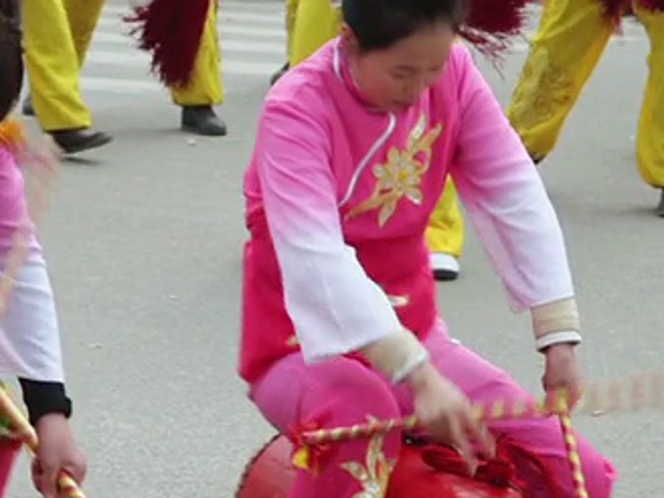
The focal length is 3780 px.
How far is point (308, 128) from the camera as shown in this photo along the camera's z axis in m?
5.38

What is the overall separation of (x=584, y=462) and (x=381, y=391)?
1.43 ft

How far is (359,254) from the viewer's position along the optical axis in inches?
222

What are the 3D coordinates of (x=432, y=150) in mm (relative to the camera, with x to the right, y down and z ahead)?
(149, -146, 5632)

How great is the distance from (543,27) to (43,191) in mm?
5359

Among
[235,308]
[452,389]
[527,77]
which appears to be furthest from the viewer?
[527,77]

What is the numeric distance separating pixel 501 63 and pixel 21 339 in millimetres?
3065

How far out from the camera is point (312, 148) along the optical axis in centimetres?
536

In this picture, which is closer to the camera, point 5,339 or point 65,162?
point 5,339

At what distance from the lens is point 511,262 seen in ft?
18.6

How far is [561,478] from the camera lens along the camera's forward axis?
5.54 meters

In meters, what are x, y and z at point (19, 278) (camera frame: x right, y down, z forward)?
(-0.44, 0.04, 5.32)

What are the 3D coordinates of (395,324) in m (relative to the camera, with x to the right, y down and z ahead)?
(0.09, 0.10, 5.15)

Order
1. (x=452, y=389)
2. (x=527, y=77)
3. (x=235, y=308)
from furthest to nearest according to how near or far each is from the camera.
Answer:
(x=527, y=77) > (x=235, y=308) > (x=452, y=389)

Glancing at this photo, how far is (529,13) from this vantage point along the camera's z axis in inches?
349

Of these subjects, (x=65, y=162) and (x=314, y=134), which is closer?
(x=314, y=134)

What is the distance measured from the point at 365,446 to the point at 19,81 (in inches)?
30.2

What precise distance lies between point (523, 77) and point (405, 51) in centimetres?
583

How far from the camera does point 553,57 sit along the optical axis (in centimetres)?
1087

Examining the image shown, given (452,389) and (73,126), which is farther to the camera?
(73,126)

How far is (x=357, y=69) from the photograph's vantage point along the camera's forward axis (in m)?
5.43

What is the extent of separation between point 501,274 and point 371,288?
597 mm

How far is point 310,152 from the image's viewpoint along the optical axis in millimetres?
5350
